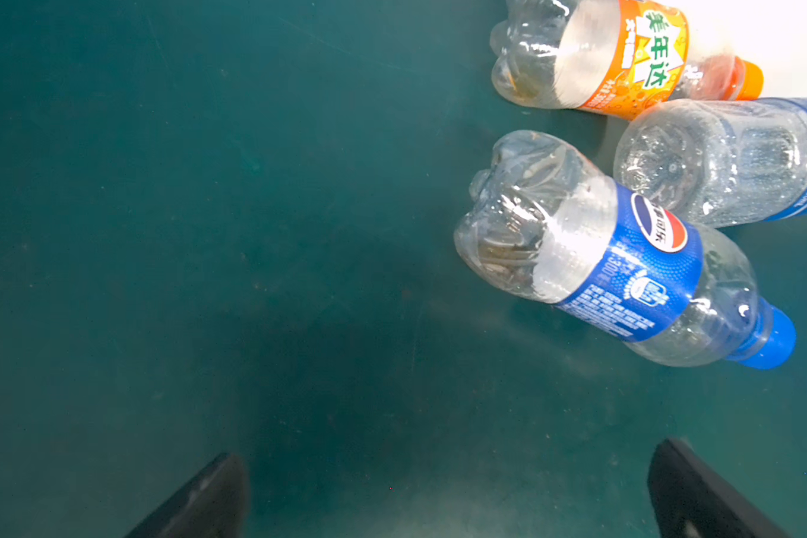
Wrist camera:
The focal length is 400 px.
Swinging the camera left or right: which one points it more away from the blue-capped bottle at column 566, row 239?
left

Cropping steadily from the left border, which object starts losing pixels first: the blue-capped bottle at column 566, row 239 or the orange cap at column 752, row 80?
the blue-capped bottle

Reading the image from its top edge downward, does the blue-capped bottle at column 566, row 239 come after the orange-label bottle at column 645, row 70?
yes

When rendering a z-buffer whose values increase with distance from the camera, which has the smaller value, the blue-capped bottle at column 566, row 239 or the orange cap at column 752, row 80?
the blue-capped bottle

